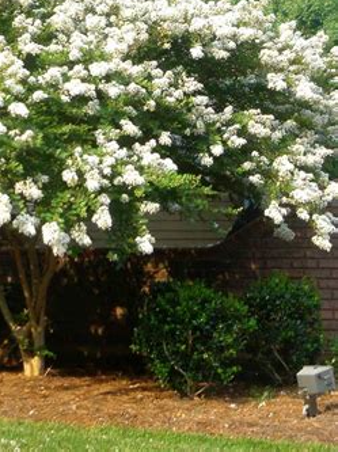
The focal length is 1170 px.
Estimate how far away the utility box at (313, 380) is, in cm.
869.5
